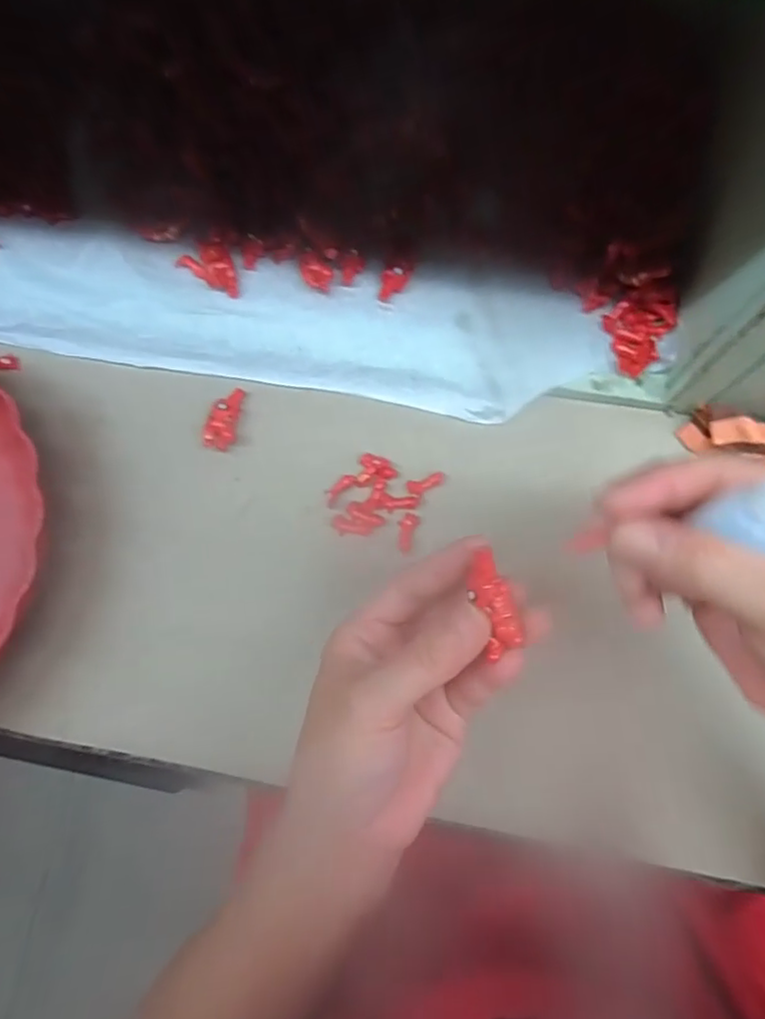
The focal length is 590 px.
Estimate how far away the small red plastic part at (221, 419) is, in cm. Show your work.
Edge pixels: (235, 388), (221, 452)
Real size ≈ 3.8 cm
Size in pixels = √((235 - 221)² + (452 - 388)²) = 66 px
Distance from the camera = focal length · real size / size in pixels = 590 · 3.8 / 66 = 34.0 cm
